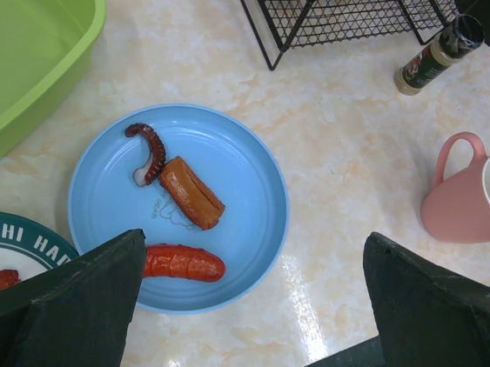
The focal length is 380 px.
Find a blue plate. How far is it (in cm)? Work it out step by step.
Position in the image: (115, 206)
Endpoints: (100, 134), (262, 278)
Span in the image = √((262 − 100)² + (278 − 134)²) = 217 px
True span ≈ 19.9 cm
Distance from the camera = focal length × true span ÷ span in the image = 380 × 19.9 ÷ 217 = 34.8 cm
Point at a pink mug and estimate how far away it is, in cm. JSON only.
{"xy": [489, 205], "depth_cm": 33.8}
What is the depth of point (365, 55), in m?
0.494
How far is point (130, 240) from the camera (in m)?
0.132
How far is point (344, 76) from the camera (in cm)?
47.4
